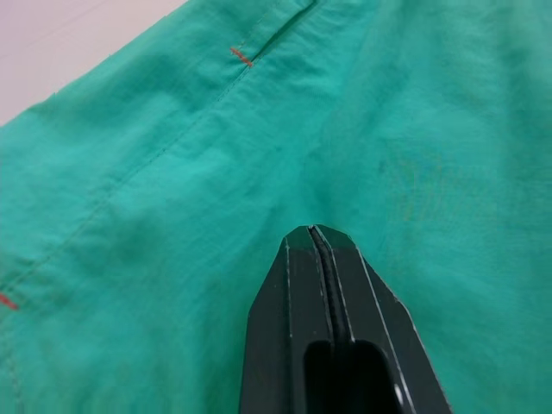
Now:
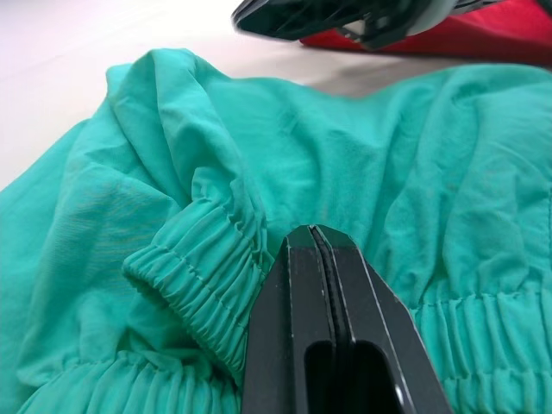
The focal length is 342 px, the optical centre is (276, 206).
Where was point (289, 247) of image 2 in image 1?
on the gripper
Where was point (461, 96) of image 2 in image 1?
out of view
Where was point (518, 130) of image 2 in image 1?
out of view
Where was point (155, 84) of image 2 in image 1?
out of view
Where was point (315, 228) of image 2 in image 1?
on the gripper
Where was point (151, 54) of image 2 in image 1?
out of view
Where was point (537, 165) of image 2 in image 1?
out of view
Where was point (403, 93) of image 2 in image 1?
out of view
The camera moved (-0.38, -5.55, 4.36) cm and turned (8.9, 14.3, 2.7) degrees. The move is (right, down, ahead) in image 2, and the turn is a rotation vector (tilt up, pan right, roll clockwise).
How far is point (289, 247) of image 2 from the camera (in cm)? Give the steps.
Match in image 1: it moves with the camera, so can't triangulate
Depth ≈ 7.1 cm
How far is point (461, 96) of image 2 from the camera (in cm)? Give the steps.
Match in image 1: out of view, so can't triangulate
Depth ≈ 12.7 cm
